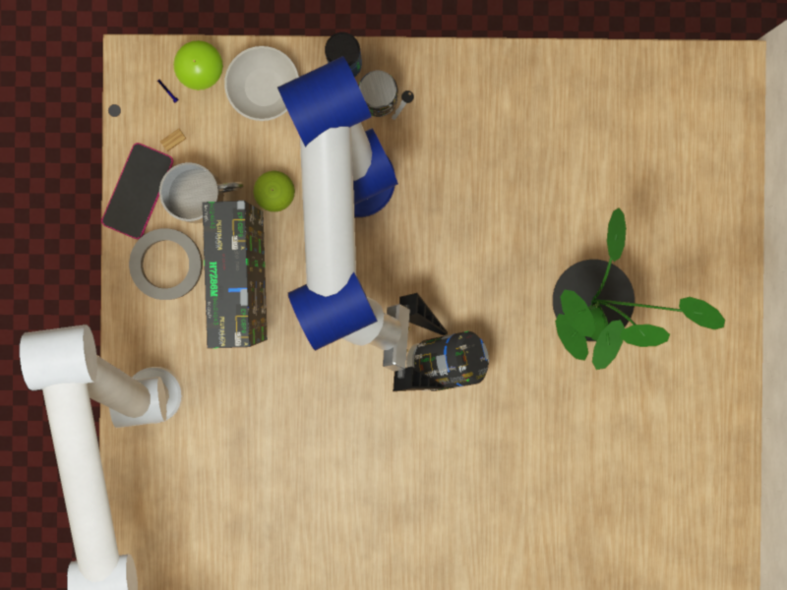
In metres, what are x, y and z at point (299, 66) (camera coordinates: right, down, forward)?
(-0.148, -0.360, 2.220)

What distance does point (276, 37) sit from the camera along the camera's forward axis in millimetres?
2220

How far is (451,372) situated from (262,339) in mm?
292

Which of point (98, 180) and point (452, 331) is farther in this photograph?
point (98, 180)

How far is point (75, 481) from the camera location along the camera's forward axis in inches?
65.46

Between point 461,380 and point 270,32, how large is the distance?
4.201ft

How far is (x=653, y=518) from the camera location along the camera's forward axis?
7.291 feet

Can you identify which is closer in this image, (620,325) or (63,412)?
(63,412)

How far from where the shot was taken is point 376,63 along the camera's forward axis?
87.39 inches

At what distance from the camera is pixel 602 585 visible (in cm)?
222.3

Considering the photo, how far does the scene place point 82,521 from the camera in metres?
1.685

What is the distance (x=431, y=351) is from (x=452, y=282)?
157mm

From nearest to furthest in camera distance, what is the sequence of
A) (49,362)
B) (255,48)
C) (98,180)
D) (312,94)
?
(49,362) < (312,94) < (255,48) < (98,180)

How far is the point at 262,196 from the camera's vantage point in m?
2.166

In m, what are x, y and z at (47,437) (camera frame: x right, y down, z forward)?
(-0.760, 0.312, 3.096)

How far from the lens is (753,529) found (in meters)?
2.222

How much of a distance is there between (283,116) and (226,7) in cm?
95.9
